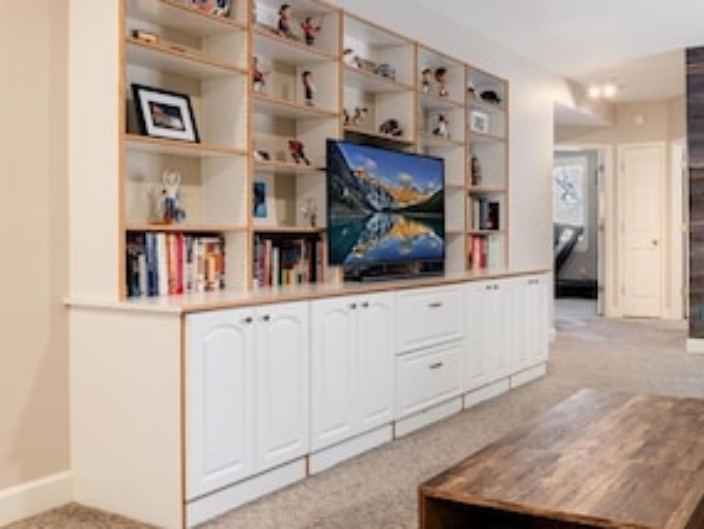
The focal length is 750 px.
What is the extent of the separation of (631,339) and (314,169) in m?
4.20

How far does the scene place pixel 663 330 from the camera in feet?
24.2

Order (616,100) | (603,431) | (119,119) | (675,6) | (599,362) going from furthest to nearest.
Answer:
(616,100) → (599,362) → (675,6) → (119,119) → (603,431)

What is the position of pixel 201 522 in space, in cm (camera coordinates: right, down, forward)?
(-51, 90, 275)

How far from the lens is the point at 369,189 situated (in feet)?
12.9

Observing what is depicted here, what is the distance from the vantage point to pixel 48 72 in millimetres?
2992

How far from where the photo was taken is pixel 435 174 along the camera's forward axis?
449cm

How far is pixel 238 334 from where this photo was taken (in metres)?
2.85

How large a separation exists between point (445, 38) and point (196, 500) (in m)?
3.57

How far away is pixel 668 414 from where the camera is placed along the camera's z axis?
245cm

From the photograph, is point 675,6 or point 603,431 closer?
point 603,431

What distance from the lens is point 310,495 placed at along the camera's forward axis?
2989 mm

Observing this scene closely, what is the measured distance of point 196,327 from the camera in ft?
8.80

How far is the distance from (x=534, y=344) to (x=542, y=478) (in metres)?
3.26

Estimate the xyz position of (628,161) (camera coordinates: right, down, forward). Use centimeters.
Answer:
(327, -121, 843)

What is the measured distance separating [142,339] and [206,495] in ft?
1.94

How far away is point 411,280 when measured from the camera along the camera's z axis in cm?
398

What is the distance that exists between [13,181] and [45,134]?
22cm

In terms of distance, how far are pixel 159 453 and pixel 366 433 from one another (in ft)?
3.54

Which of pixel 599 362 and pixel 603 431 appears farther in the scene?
pixel 599 362

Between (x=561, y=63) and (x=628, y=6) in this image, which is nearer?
(x=628, y=6)

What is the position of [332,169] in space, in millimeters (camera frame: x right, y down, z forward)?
(-80, -475, 3772)

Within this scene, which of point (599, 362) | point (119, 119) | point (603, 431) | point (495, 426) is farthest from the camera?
point (599, 362)
